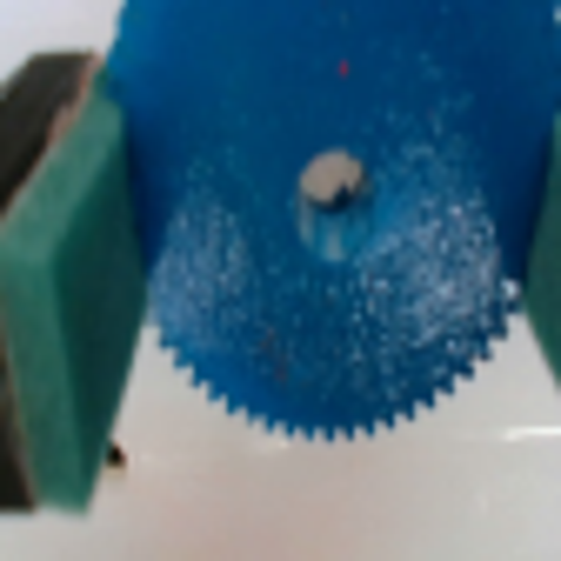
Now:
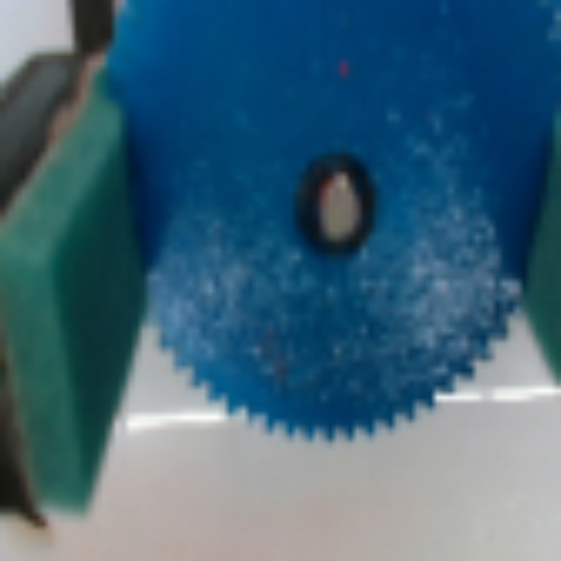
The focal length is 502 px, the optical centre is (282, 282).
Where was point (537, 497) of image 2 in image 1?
out of view
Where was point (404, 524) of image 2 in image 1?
[444, 529]
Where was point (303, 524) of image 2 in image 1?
[346, 535]
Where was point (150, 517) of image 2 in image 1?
[191, 536]
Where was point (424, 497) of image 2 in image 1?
[464, 503]
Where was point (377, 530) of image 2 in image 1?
[418, 537]
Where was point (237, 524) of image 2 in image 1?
[280, 538]
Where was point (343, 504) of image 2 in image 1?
[386, 513]
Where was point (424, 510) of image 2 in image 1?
[463, 516]
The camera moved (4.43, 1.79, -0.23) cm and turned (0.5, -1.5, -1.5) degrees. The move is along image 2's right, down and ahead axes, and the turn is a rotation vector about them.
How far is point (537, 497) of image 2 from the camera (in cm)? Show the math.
In image 1: out of view, so can't triangulate
Depth ≈ 40.6 cm
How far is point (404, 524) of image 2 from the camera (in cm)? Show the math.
In image 1: (444, 529)
Lens distortion: too large to triangulate
Depth ≈ 41.3 cm
